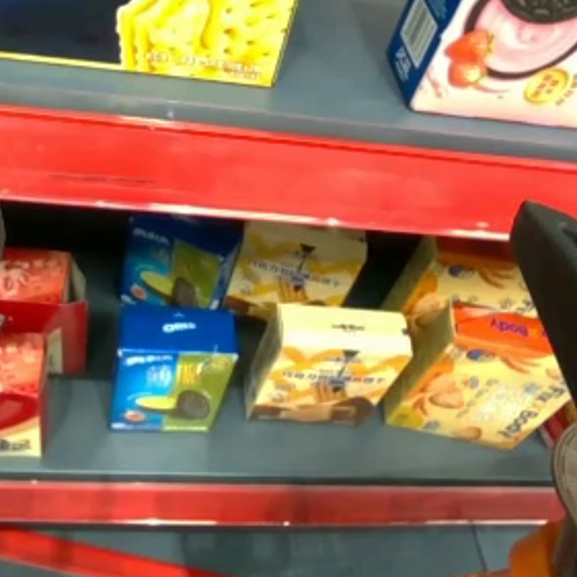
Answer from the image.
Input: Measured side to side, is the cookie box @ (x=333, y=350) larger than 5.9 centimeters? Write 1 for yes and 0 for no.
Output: 1
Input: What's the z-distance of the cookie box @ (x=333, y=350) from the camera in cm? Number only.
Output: 52.0
